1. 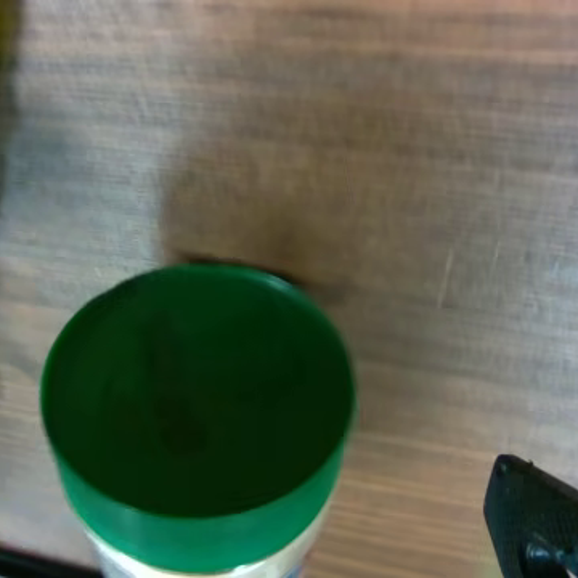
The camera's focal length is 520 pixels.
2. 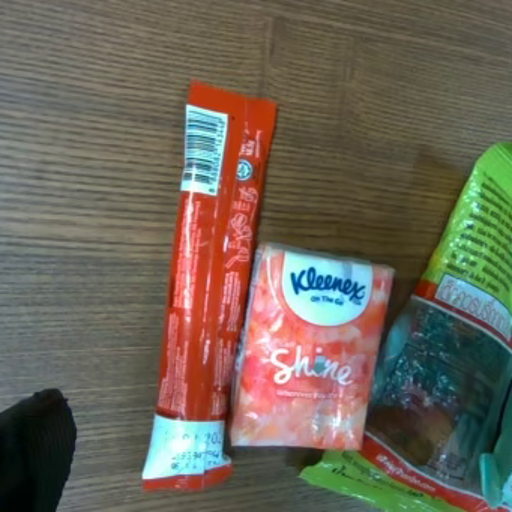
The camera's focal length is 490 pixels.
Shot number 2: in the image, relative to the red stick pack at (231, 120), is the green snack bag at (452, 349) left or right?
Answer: right
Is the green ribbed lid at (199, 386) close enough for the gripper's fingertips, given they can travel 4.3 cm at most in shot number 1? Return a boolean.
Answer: True
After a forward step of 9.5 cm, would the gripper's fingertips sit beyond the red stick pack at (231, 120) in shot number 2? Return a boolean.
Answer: False
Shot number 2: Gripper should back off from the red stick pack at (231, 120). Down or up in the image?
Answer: down
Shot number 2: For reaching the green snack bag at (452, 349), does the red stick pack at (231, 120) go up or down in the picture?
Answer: down
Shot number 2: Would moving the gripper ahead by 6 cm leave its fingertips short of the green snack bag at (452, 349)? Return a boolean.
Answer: True
